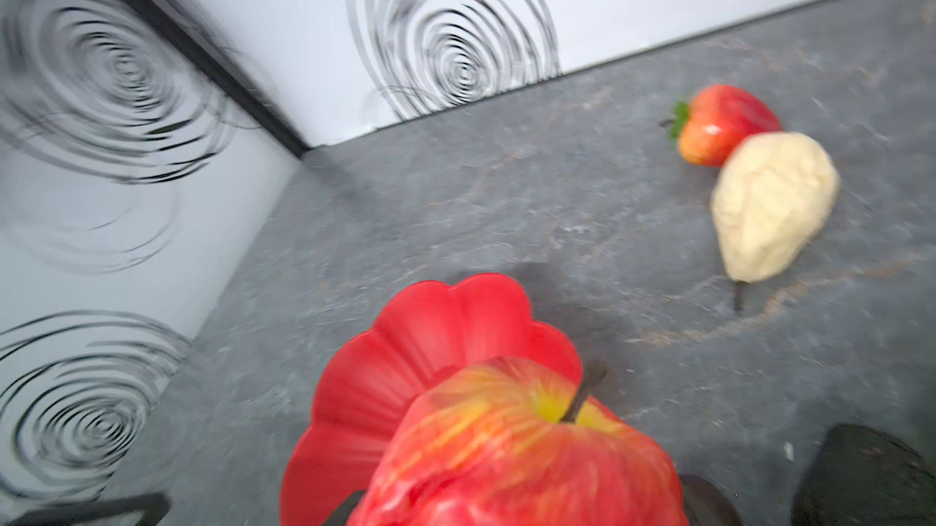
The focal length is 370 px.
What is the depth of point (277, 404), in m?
0.431
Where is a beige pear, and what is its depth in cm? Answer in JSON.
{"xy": [777, 190], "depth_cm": 22.7}
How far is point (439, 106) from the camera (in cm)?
62.8
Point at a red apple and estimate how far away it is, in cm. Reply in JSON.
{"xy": [516, 522], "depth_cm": 5.2}
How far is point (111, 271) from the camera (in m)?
0.565
